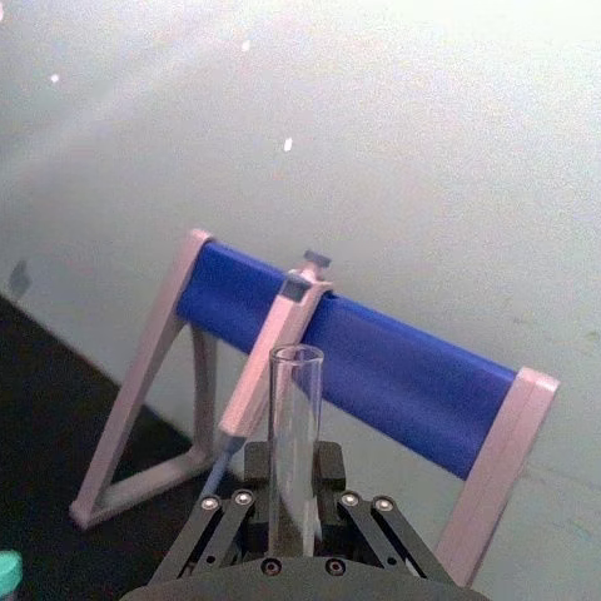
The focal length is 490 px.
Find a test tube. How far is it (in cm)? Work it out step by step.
Location: (288, 447)
Opposite edges: (269, 449), (316, 450)
Size in the image = sqrt((316 - 269)^2 + (450 - 449)^2) = 47 px
True size ≈ 1.4 cm
Depth = focal length * true size / size in the image = 490 * 1.4 / 47 = 14.6 cm
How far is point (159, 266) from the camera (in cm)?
61.2
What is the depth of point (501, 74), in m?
0.362
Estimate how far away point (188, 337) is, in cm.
59.5
